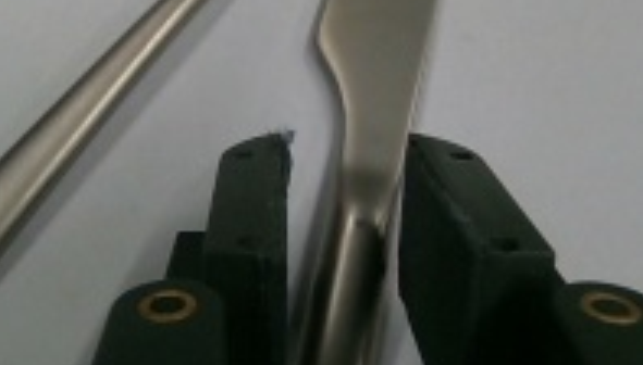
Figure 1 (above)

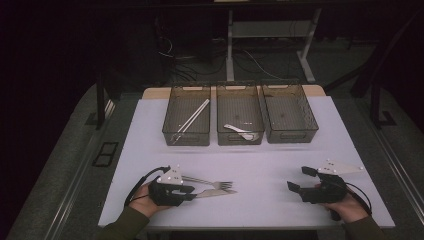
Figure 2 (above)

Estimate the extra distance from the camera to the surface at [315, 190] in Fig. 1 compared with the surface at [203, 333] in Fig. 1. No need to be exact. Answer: about 4cm
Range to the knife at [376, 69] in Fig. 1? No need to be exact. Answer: about 13cm
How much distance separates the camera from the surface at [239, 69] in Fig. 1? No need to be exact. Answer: about 13cm
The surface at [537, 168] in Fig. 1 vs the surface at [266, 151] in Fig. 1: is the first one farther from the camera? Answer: yes
